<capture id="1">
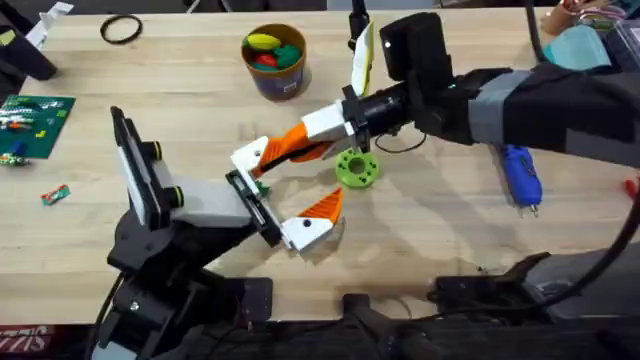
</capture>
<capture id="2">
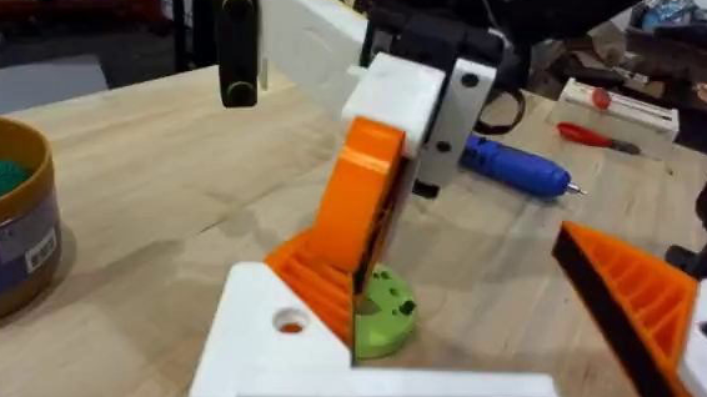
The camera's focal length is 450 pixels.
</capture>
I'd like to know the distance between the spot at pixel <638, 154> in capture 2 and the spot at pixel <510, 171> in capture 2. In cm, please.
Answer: 31.6 centimetres
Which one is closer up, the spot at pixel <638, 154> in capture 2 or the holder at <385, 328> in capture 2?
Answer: the holder at <385, 328> in capture 2
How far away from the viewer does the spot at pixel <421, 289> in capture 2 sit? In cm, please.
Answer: 40.0 centimetres
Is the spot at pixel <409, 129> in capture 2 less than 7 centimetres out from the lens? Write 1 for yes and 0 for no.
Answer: 0
